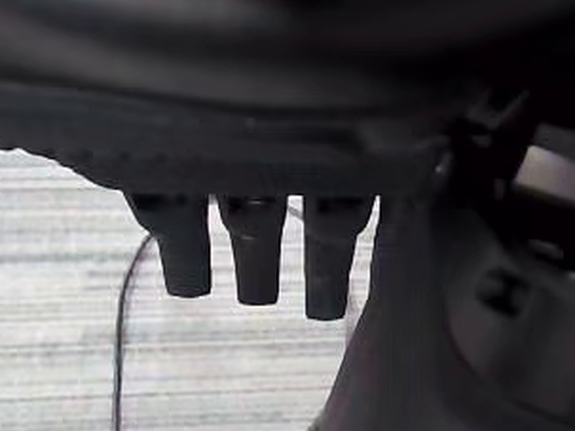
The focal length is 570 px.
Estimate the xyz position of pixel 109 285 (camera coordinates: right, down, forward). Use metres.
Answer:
(-0.196, 0.079, 0.628)

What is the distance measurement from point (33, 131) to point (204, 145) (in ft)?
0.060

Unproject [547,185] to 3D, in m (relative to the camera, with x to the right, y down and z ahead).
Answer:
(0.028, -0.003, 0.062)

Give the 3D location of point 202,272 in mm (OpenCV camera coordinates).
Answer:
(-22, 15, 144)

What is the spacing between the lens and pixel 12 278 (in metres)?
0.636

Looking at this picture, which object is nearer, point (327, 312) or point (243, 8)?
point (243, 8)

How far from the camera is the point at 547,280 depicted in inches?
2.31

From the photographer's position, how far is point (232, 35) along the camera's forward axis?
53mm

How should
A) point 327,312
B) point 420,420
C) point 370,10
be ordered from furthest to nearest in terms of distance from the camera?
point 327,312 → point 420,420 → point 370,10

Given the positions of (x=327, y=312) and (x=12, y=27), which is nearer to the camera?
(x=12, y=27)

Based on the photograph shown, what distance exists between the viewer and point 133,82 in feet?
0.188

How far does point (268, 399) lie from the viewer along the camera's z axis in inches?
22.59

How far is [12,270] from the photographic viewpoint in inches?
25.15

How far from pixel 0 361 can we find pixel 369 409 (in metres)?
0.624

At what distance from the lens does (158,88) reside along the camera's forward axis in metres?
0.058

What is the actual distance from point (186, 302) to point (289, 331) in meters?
0.116

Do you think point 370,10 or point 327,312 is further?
point 327,312

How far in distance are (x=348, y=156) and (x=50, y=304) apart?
0.626 metres

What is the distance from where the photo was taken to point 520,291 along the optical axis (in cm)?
6.0

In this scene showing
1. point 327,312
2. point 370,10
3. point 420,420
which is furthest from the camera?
point 327,312

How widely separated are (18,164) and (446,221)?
0.696m

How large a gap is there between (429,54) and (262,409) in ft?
1.853

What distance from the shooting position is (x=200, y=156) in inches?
2.84
